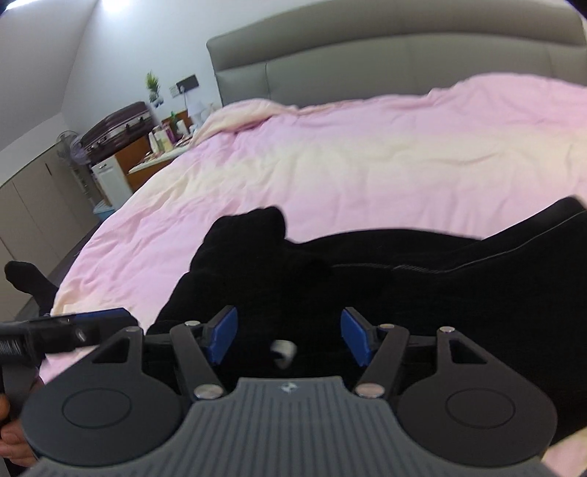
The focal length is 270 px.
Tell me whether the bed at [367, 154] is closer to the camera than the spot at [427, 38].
Yes.

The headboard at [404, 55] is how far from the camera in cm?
79.1

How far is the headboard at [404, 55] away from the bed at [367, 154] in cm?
71.4

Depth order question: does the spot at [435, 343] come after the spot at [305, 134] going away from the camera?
No.

